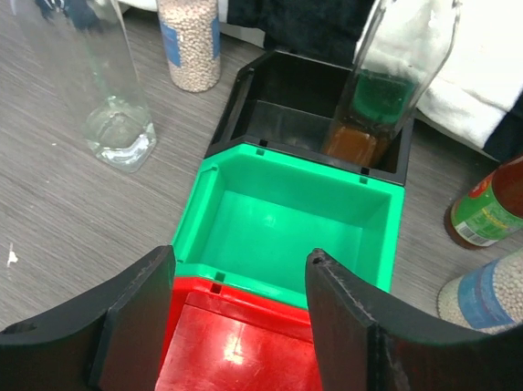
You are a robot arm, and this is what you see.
jaw tips to the shaker jar seen at (188, 19) forward along the gripper's pointing direction:
28 centimetres
L/R of the shaker jar seen at (188, 19) w.r.t. gripper:
Left
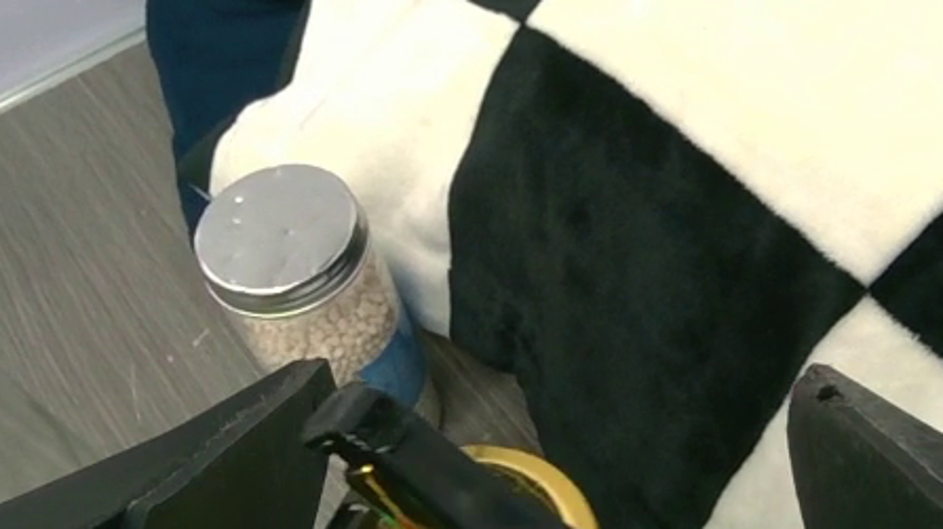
jaw tips to the shaker jar seen at (294, 266) forward along the gripper's pointing direction:
11 centimetres
L/R of the shaker jar seen at (294, 266) w.r.t. gripper:
Left
